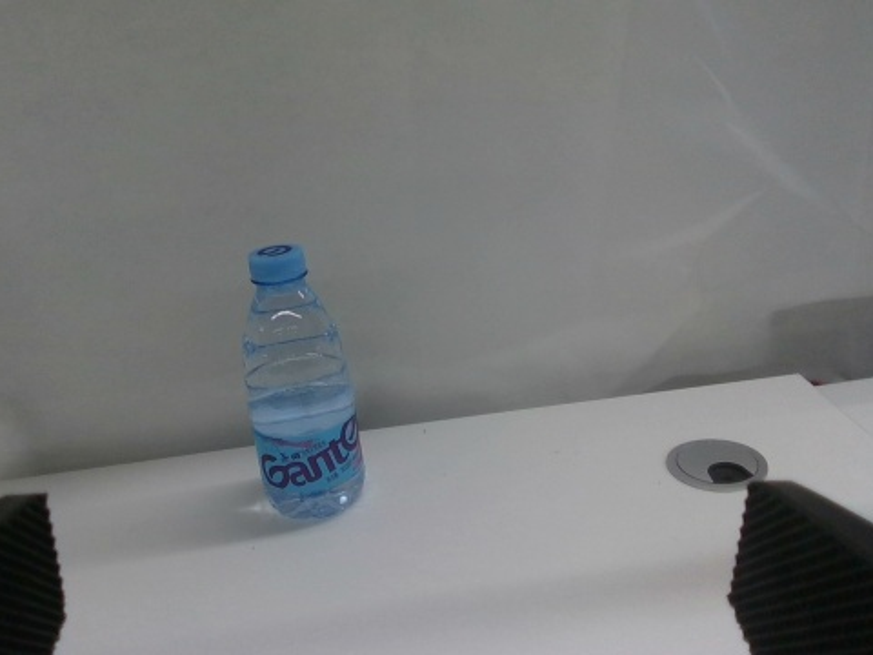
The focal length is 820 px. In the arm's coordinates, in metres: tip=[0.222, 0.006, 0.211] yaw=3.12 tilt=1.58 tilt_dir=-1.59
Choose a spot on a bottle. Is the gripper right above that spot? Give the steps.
Bottle: at (301, 390)
Spot straight below the gripper: below the picture
Offset right in the picture ≈ -0.062 m
Offset up in the picture ≈ 0.342 m
Picture right, in the arm's axes = (cos(yaw), sin(yaw)) = (cos(3.12), sin(3.12)) = (-1.000, 0.022)
Picture up, in the arm's axes = (-sin(yaw), cos(yaw)) = (-0.022, -1.000)
Move = offset right · picture right + offset up · picture up = -0.062 · (-1.000, 0.022) + 0.342 · (-0.022, -1.000) = (0.054, -0.343) m
Target = tip + move = (0.222, 0.006) + (0.054, -0.343) = (0.276, -0.337) m
Length of the move = √(0.054² + (-0.343)²) = 0.347 m
Lined up (within 0.02 m)? 0.347 ≥ 0.02, so no
